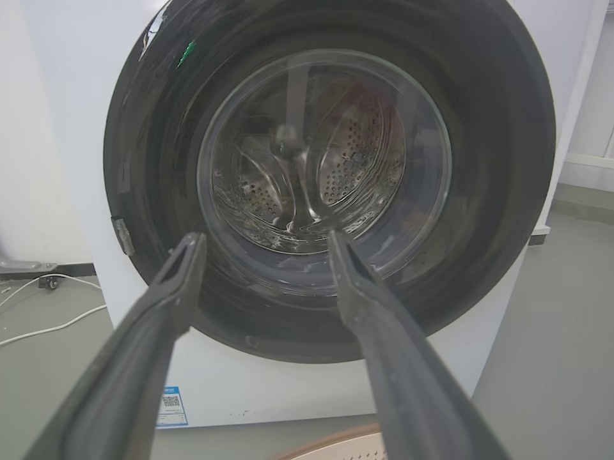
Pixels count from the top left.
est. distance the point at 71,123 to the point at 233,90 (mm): 187
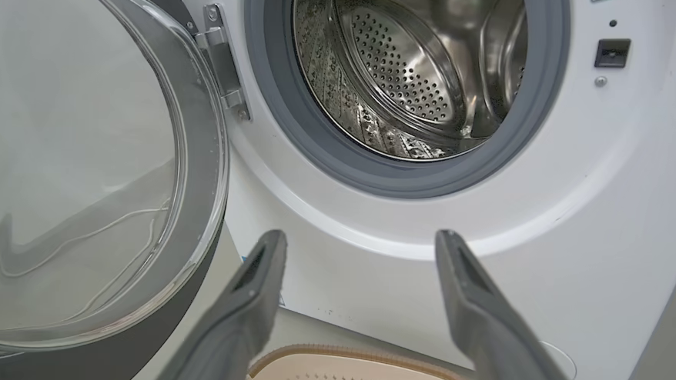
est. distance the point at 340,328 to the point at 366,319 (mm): 98
